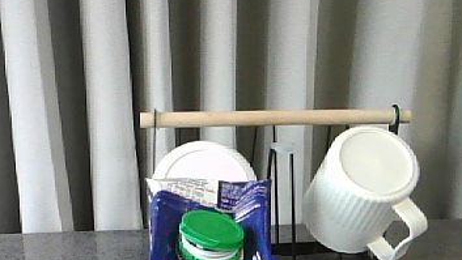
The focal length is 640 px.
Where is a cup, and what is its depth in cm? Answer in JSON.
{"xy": [364, 182], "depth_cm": 52.4}
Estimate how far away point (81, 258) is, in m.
0.693
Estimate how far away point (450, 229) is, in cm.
77.8
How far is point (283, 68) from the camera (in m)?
0.719
